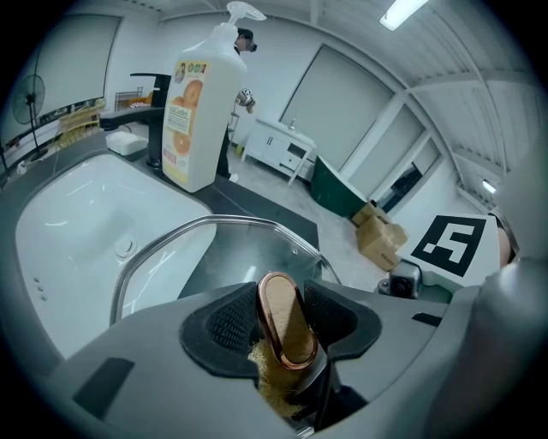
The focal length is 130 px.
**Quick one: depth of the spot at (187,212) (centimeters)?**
approximately 18.0 centimeters

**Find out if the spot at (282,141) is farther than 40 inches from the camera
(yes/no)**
yes

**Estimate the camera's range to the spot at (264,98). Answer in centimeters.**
approximately 188.6 centimeters

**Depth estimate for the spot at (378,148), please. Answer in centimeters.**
approximately 210.6 centimeters

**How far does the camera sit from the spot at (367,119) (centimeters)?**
approximately 188.8 centimeters

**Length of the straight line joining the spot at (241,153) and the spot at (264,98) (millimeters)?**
approximately 1154 millimeters

